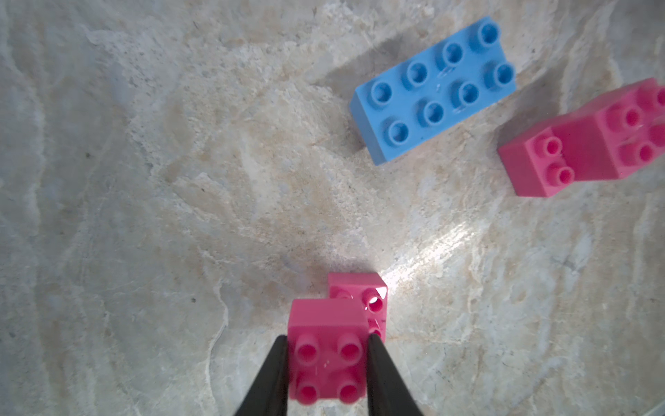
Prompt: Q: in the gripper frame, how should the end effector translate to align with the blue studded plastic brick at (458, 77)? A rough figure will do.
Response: 2 inches to the right and 4 inches up.

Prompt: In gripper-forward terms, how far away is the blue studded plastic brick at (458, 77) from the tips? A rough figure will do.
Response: 2 inches or so.

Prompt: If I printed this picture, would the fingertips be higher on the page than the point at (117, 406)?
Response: Yes.

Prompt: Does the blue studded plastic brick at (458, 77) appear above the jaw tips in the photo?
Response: Yes.

